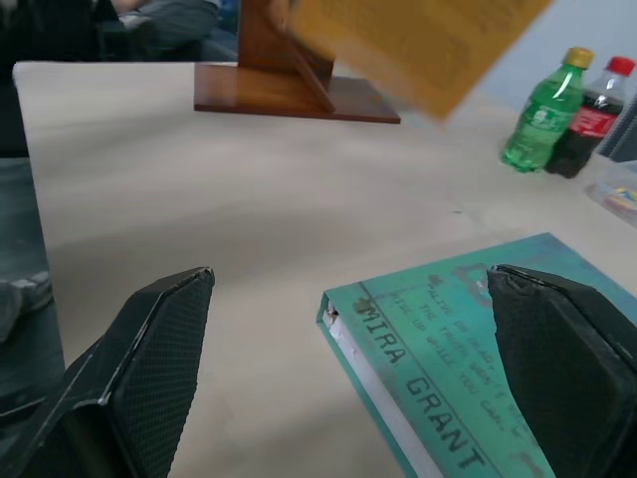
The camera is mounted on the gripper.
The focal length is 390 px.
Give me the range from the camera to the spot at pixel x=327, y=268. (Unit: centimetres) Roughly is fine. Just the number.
33

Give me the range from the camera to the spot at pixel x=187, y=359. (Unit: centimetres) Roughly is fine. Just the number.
8

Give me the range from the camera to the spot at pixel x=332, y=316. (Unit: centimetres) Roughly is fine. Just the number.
28

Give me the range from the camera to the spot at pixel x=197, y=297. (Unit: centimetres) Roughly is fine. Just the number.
9

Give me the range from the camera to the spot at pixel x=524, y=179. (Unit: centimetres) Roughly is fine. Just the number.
52

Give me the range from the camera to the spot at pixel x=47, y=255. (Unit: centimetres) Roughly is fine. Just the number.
30

